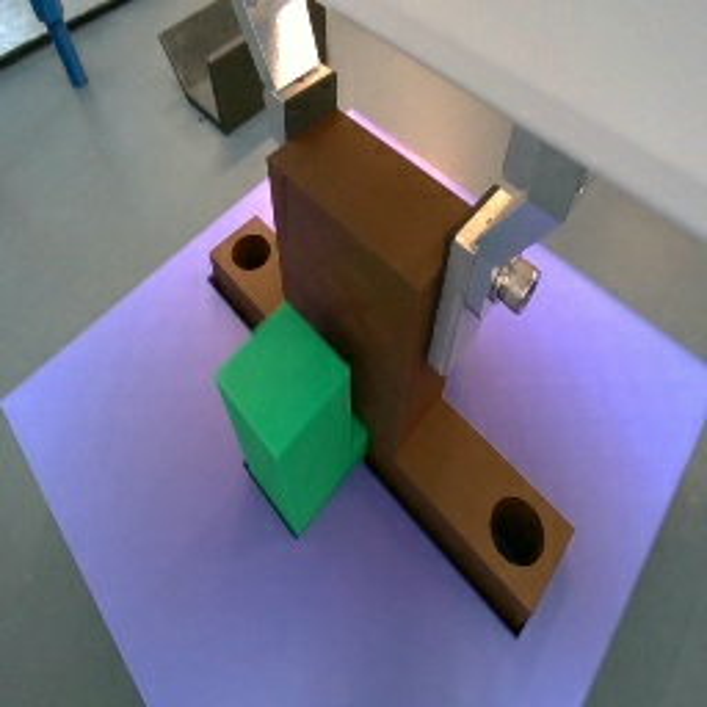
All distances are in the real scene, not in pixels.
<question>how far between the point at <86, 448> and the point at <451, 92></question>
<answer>Approximately 354 mm.</answer>
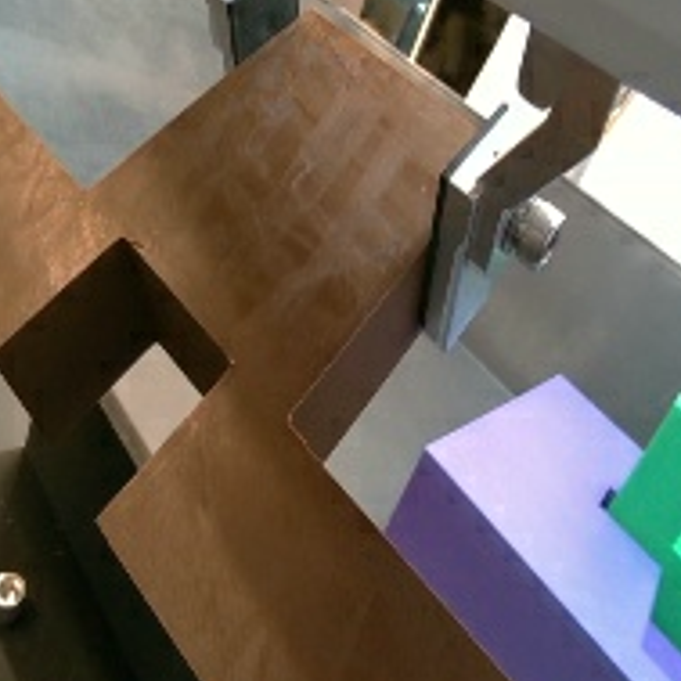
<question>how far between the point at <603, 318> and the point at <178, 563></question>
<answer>Approximately 484 mm.</answer>
